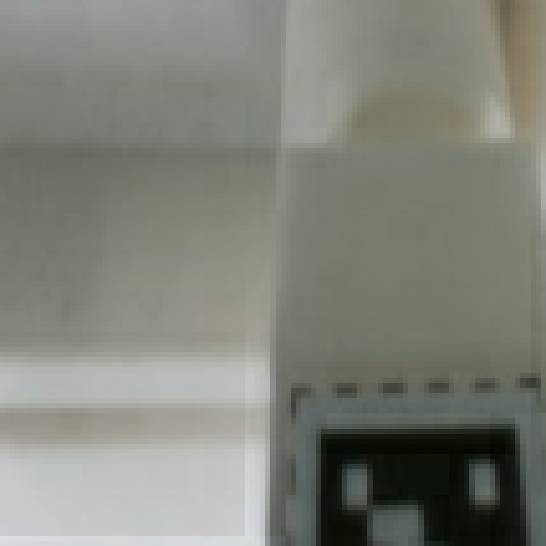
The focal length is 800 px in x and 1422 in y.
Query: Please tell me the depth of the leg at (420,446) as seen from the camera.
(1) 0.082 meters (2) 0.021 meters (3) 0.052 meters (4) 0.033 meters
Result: 1
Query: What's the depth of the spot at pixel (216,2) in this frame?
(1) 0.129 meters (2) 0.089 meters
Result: 1
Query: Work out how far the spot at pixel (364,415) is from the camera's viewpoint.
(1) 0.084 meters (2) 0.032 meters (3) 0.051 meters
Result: 1
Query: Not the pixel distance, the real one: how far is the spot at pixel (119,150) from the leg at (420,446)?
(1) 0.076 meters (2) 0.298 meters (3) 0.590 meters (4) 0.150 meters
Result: 1
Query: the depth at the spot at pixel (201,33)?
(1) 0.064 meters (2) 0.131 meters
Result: 2
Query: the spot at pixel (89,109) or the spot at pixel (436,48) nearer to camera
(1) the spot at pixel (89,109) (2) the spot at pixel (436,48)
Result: 2
